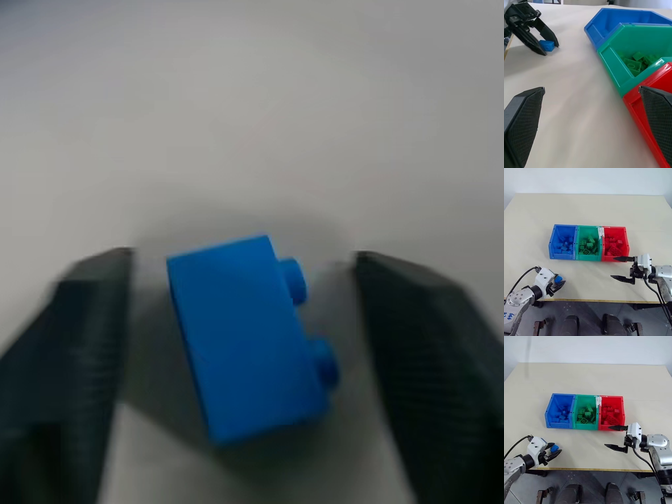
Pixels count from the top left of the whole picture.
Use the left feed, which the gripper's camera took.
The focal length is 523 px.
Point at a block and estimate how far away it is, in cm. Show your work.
Pixel: (248, 342)
Edge pixels: (229, 244), (279, 428)
Apparent size = sqrt((279 - 229)^2 + (428 - 244)^2) = 191 px
Real size: about 3.2 cm
Depth = focal length * real size / apparent size = 523 * 3.2 / 191 = 8.8 cm
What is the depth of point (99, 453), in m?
0.074
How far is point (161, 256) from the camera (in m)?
0.104
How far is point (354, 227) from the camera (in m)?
0.105
